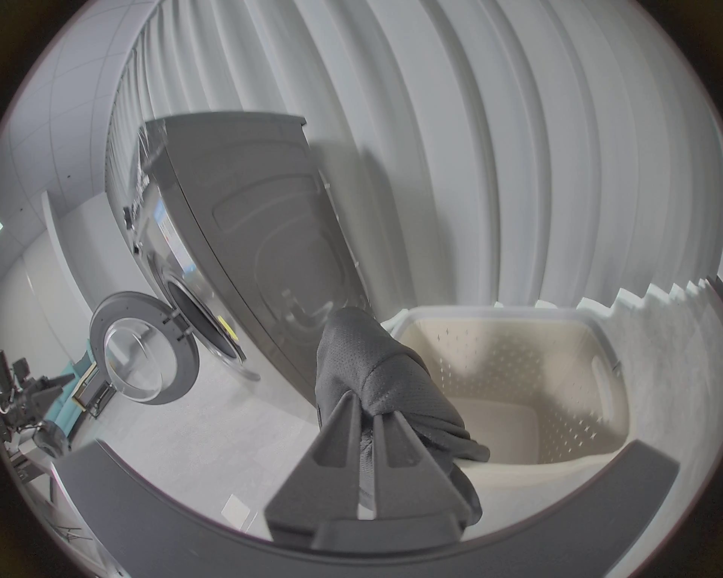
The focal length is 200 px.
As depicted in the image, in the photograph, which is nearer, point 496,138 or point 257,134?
point 257,134

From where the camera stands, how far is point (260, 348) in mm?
312

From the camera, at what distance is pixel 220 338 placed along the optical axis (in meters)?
0.567

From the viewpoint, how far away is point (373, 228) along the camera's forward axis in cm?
72.6

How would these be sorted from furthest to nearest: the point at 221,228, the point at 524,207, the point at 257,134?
the point at 524,207
the point at 257,134
the point at 221,228

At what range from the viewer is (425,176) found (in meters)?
0.572

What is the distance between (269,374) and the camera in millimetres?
377

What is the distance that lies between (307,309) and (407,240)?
41.0 cm

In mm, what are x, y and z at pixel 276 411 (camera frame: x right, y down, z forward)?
(-350, 503, 671)

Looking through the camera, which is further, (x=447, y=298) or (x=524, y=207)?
(x=447, y=298)

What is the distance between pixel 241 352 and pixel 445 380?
515 mm

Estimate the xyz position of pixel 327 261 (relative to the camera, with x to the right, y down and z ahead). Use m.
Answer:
(-0.090, -0.068, 0.498)

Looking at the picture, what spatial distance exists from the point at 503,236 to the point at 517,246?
0.200 ft

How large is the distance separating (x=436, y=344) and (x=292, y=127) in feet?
2.061

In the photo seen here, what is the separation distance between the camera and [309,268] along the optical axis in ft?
1.430

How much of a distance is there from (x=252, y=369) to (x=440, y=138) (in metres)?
0.824

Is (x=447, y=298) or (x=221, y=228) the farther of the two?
(x=447, y=298)

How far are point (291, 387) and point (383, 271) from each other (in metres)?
0.571

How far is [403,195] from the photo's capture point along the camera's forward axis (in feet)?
1.894

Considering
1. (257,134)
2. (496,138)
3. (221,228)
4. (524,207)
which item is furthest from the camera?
(524,207)

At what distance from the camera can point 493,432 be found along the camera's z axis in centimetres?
39.0

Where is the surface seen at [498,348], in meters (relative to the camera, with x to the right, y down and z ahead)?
(0.279, 0.125, 0.344)

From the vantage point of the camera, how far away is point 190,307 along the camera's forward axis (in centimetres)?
52.0
